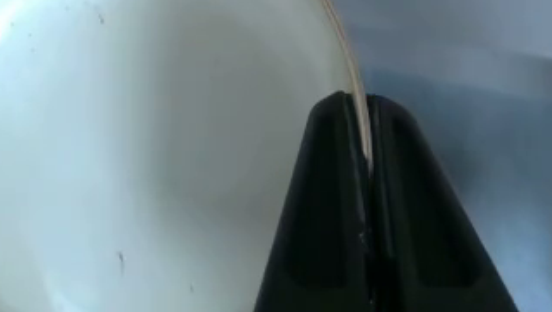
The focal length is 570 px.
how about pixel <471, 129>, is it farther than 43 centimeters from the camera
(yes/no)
Yes.
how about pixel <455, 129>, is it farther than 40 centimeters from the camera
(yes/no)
Yes.
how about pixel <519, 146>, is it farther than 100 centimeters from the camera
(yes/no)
No.
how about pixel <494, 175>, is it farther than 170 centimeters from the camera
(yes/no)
No.
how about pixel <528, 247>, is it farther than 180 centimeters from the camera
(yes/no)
No.
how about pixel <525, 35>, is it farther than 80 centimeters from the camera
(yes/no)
No.
